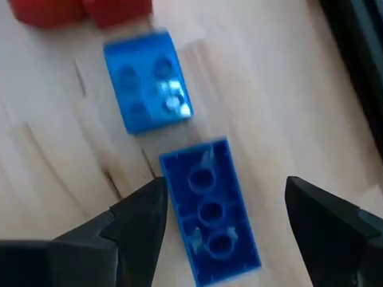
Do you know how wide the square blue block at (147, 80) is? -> 31 mm
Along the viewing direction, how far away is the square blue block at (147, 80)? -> 115 mm
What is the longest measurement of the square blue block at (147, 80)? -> 43 mm
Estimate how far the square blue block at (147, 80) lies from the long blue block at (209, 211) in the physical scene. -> 65 mm
